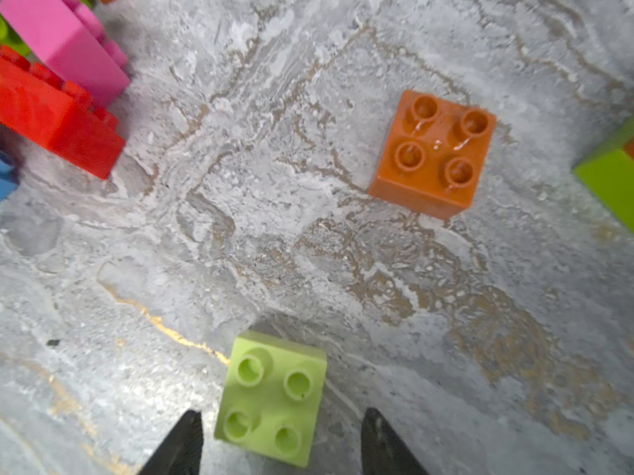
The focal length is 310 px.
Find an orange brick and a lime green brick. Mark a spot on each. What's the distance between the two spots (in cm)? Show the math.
Orange brick: pixel (438, 143), depth ~ 10.3 cm
Lime green brick: pixel (276, 374), depth ~ 9.7 cm
Difference in the image plane ~ 8.9 cm
Depth difference = 10.3 - 9.7 = 0.6 cm
Total distance = sqrt(difference in the image plane**2 + depth difference**2) = sqrt(8.9**2 + 0.6**2) = 8.9 cm
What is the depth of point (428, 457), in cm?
11.0
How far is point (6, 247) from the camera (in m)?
0.135
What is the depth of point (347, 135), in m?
0.126
